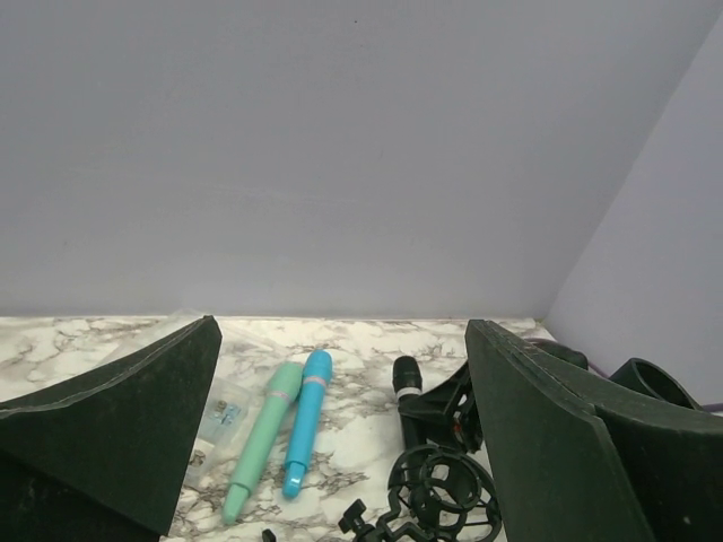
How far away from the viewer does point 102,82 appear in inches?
20.89

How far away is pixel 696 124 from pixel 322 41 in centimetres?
67.5

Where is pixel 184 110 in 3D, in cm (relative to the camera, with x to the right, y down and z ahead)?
(-23.5, -21.8, 57.5)

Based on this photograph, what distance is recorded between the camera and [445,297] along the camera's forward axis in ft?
3.04

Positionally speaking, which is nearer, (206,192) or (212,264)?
(206,192)

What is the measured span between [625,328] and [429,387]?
1.467 ft

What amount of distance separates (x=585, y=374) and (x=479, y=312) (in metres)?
0.92

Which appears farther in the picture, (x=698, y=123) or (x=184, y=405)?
(x=698, y=123)

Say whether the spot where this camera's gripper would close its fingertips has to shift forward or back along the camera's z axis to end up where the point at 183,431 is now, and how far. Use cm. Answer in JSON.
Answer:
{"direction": "back", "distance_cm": 3.0}

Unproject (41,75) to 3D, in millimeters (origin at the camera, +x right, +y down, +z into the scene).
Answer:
(-375, -234, 508)

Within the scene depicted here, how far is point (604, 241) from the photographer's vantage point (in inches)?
36.84

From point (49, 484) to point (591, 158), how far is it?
94.1cm

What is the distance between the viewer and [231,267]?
72.9 centimetres

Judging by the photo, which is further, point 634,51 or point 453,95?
point 634,51

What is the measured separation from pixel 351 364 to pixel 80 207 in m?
0.47

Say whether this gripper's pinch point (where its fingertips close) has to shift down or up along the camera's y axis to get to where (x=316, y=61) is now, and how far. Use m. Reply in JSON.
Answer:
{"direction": "up", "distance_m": 0.308}

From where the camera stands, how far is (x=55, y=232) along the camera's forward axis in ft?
2.00

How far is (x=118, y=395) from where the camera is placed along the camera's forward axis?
8.7 centimetres

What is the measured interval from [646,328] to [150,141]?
0.92m

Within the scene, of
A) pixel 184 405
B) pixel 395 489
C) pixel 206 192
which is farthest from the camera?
pixel 206 192

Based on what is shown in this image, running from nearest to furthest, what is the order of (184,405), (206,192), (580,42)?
(184,405) < (206,192) < (580,42)

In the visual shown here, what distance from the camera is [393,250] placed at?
0.81 m

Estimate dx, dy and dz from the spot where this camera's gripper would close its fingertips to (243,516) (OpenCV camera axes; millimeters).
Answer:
(-130, 251, 343)

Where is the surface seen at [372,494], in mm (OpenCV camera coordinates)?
(10, 276, 558)

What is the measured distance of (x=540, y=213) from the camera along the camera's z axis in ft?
2.88

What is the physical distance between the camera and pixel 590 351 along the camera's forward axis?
963 mm

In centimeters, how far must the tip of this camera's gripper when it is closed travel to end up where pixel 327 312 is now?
70.5
